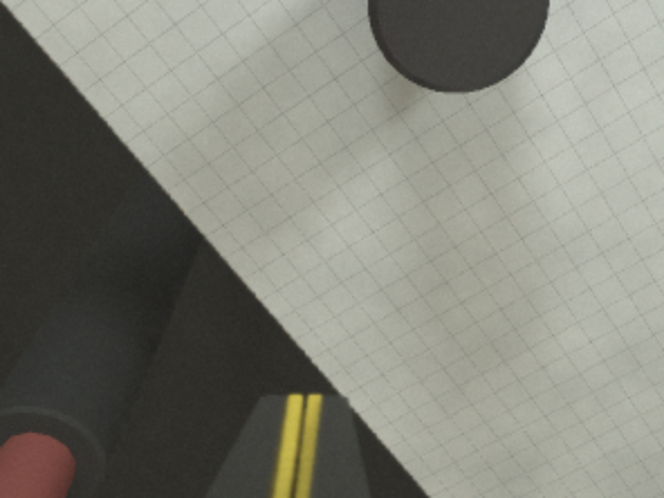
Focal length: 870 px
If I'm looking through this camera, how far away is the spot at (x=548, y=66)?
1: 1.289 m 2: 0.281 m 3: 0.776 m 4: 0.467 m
4
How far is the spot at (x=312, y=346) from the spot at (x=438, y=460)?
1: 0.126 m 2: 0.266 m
1
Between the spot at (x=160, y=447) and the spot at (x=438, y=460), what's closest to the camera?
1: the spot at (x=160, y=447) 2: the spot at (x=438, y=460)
2
